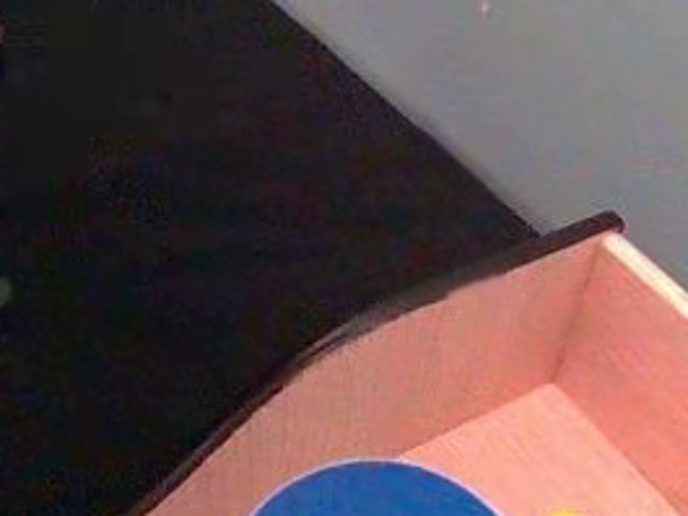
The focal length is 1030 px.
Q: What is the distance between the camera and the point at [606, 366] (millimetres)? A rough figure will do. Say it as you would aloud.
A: two hundred fifty-eight millimetres
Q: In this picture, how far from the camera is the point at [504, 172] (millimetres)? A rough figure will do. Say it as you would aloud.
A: four hundred sixty-six millimetres
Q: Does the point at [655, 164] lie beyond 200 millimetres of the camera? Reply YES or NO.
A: YES
